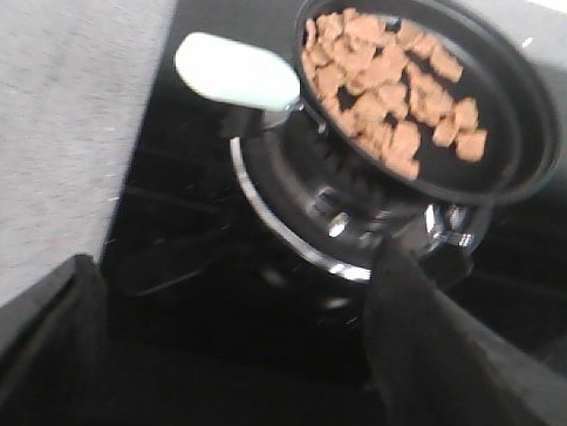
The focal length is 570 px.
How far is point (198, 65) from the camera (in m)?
0.235
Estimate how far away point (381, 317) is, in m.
0.112
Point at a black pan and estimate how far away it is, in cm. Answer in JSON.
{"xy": [516, 108], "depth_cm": 35.5}
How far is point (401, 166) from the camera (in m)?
0.308
